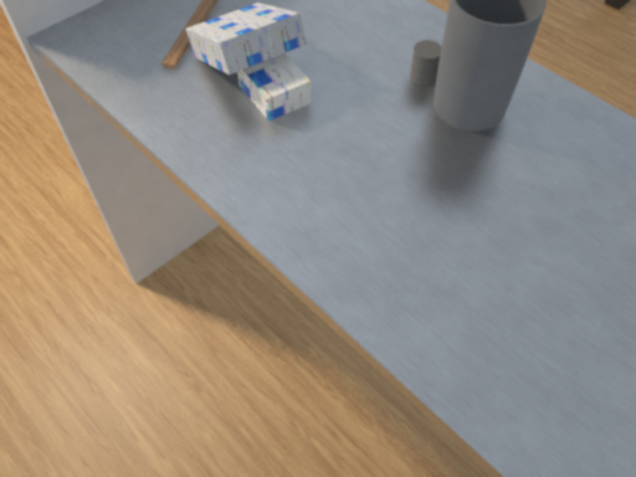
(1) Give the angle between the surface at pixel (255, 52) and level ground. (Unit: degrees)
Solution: 66
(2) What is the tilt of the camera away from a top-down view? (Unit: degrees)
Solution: 35
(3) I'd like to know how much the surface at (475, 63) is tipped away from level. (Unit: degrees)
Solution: 89
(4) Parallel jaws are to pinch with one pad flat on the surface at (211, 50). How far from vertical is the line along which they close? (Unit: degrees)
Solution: 90
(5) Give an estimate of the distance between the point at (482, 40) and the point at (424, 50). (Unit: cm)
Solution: 17.4
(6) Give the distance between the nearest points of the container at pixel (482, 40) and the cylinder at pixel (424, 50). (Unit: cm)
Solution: 1.4
